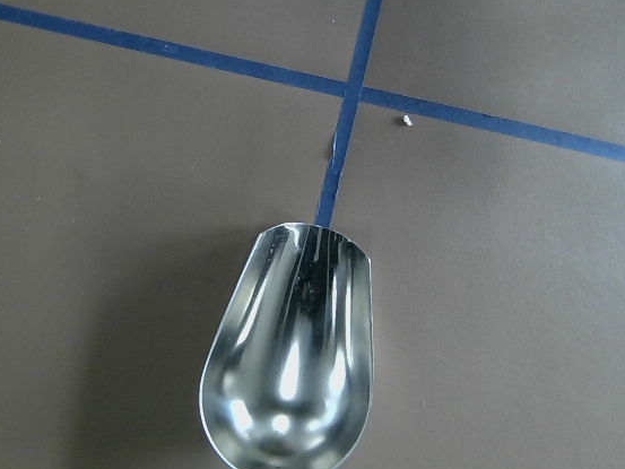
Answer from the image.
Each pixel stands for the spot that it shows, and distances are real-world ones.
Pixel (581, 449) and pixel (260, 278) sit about 0.237 meters from each other.
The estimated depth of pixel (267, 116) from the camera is 0.336 meters.
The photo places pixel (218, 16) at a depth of 0.334 meters.
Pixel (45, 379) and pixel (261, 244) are 0.164 meters apart.
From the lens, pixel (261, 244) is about 0.322 meters away.
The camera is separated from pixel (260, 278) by 0.318 meters.
